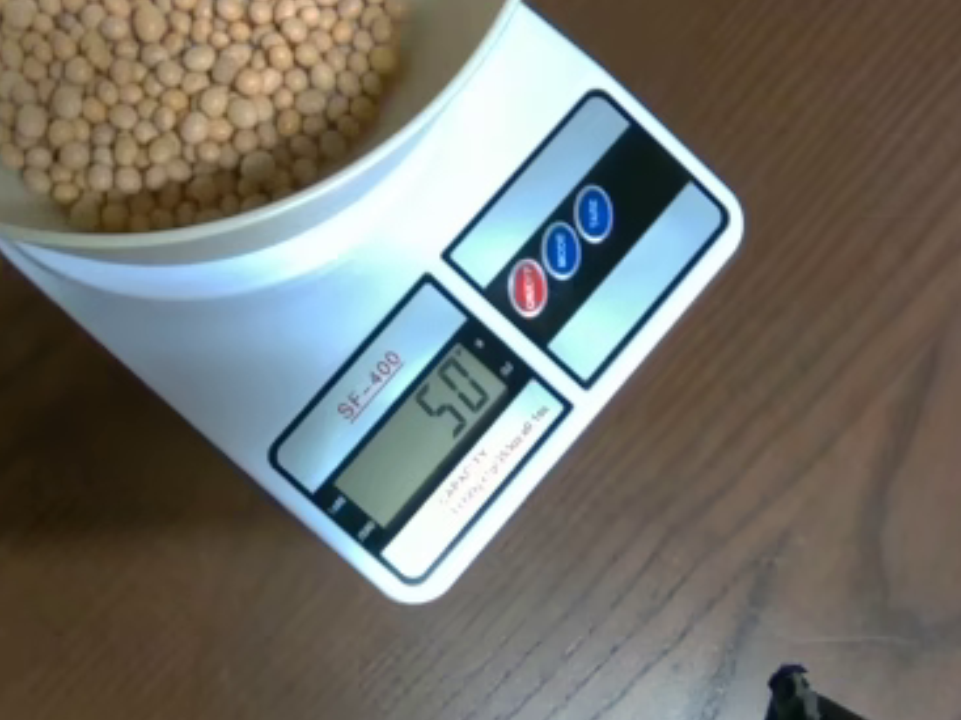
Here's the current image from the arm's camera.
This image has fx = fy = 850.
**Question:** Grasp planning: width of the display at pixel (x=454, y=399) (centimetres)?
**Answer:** Approx. 2.0 centimetres.

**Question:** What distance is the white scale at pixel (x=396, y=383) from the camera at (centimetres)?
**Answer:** Approx. 23.7 centimetres.

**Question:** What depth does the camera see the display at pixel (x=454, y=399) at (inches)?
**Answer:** Approx. 9.4 inches.

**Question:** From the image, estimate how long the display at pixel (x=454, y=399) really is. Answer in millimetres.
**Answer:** Approx. 52 millimetres.

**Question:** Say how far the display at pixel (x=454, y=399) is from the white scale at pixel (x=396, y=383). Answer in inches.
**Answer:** Approx. 0.7 inches.

